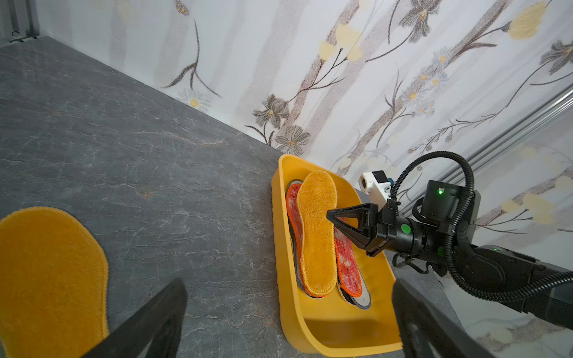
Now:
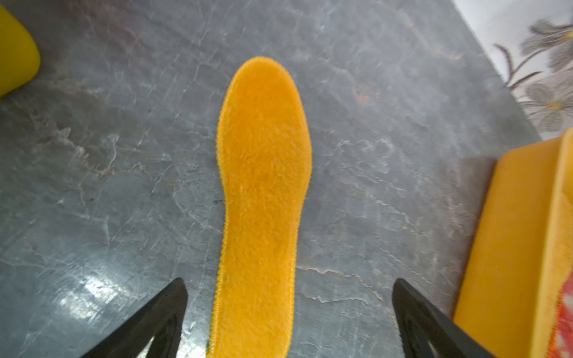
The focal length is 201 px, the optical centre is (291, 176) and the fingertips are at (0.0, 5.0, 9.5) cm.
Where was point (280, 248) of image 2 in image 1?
[86, 342]
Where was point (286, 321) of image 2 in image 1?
out of view
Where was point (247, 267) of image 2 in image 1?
out of view
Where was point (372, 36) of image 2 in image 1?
[143, 154]
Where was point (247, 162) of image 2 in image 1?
[23, 296]
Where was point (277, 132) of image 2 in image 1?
[56, 255]
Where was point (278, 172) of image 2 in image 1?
[66, 285]
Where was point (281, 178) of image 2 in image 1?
[71, 287]
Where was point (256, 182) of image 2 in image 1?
[39, 305]
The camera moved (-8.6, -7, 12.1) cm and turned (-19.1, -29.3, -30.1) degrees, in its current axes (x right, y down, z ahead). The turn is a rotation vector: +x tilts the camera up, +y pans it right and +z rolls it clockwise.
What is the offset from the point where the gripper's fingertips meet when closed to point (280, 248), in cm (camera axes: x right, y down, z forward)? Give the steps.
Same point in image 1: (86, 342)
Lens distortion: small
With the camera's turn undone = (86, 342) rotated by (19.1, 29.3, 30.1) degrees = (221, 168)
Disparity in y = 168 - 248 = -80 px
Pixels from centre = 168 - 176 = -8 px
Depth = (focal length * move down - pixels from centre * move ahead) / disparity = (201 * (-7) - (-8) * 12.1) / (-80) = (-1407 - (-96.8)) / (-80) = -1310.2 / (-80) = 16.4 cm
Right of the camera ~ -0.9 cm
Down from the camera ~ 5.5 cm
From the fingertips = (right, down, depth) - fingertips = (-0.9, 5.5, 16.4) - (0.0, 5.0, 9.5) = (-0.9, 0.5, 6.9) cm
Between the fingers? no
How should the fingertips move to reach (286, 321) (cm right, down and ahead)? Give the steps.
Same point in image 1: out of view, so can't triangulate
Depth ~ 15.1 cm
Right of the camera ~ -0.4 cm
Down from the camera ~ 10.2 cm
From the fingertips = (right, down, depth) - fingertips = (-0.4, 10.2, 15.1) - (0.0, 5.0, 9.5) = (-0.4, 5.2, 5.6) cm
Between the fingers? no
